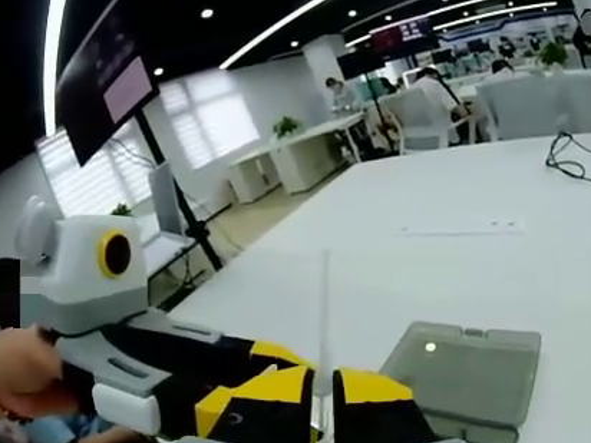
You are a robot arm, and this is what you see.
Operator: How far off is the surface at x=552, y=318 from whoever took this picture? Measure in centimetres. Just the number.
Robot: 25
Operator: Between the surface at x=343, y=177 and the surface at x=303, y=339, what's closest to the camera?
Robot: surface at x=303, y=339
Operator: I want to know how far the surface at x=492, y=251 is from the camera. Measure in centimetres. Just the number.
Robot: 42
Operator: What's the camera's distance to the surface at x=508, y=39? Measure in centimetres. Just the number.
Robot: 445
